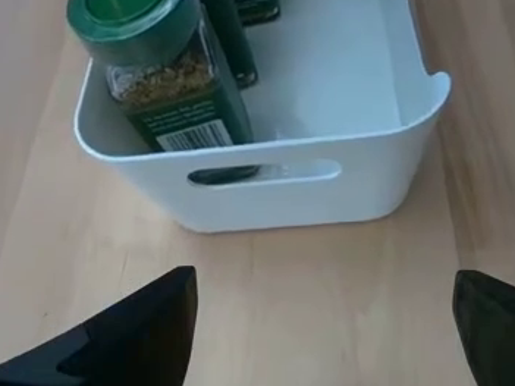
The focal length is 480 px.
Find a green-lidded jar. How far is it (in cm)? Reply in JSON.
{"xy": [138, 22], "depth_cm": 15.2}
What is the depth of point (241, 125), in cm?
20.1
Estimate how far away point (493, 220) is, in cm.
22.0
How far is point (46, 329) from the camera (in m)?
0.23
